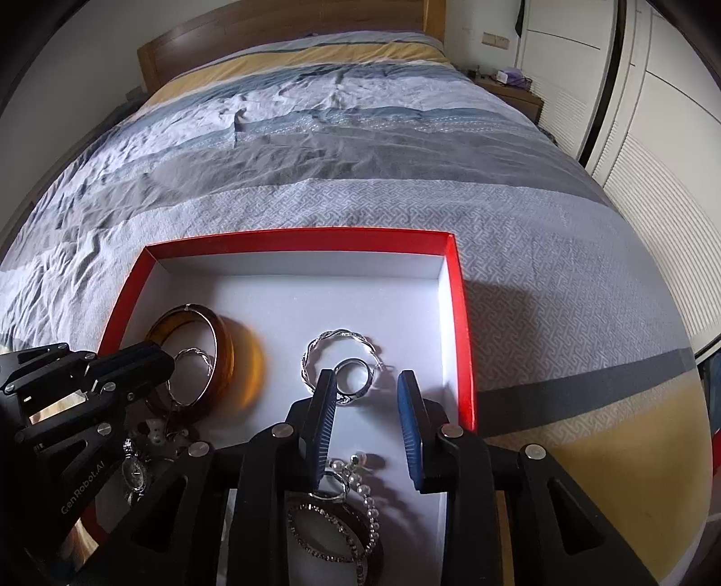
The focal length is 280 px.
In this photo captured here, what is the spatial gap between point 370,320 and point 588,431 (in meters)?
0.142

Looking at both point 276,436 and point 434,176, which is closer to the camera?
point 276,436

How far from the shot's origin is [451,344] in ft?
0.409

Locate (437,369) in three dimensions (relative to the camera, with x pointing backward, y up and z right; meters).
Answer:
(-0.134, -0.031, 0.035)

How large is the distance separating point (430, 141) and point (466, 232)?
0.556 feet

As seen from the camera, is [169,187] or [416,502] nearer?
[416,502]

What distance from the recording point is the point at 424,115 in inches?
13.62

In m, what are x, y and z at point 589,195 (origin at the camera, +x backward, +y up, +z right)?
(-0.227, 0.130, 0.259)

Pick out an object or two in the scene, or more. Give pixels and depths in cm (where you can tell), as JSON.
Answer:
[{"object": "red box", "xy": [461, 333], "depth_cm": 11.0}, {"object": "bed", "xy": [315, 149], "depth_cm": 25.7}, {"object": "beaded silver chain", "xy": [371, 504]}, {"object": "plain silver ring", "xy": [355, 372]}, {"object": "small wristwatch", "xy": [135, 473]}]

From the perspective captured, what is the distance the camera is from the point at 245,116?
38.6 centimetres

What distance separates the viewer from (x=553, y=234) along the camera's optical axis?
18.5cm

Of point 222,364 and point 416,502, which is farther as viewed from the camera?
point 222,364

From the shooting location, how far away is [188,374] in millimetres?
138

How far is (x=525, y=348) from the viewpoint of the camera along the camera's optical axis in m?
0.136

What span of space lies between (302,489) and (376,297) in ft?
0.363

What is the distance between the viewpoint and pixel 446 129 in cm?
30.8

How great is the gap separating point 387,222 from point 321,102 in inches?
15.02

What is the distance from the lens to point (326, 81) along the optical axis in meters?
0.523
